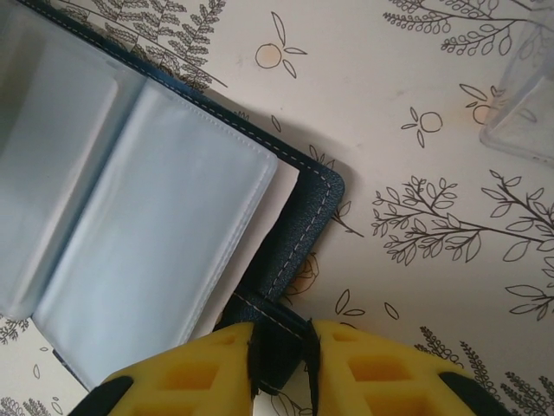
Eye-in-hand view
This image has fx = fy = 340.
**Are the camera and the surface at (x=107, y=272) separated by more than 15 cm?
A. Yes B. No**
B. No

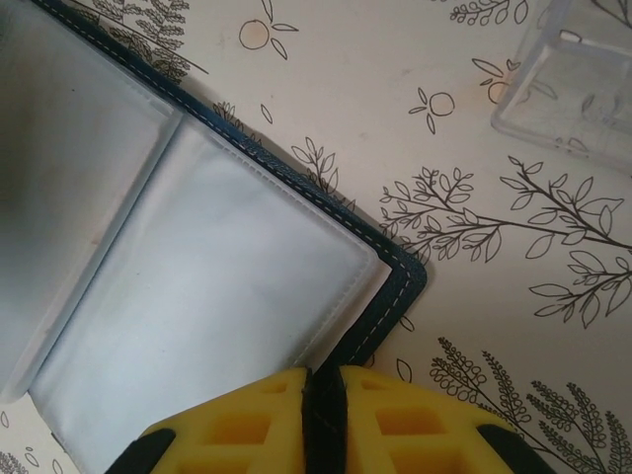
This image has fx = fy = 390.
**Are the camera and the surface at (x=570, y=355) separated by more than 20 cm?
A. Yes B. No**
B. No

